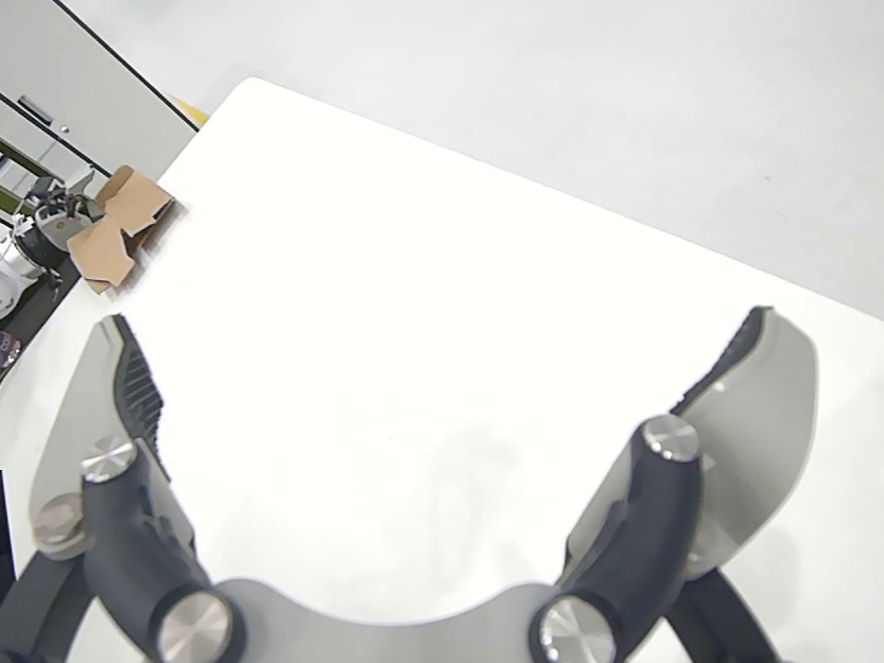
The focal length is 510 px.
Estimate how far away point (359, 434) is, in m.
0.359
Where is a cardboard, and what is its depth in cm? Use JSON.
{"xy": [133, 203], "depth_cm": 65.9}
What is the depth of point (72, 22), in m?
1.474
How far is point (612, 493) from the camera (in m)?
0.074
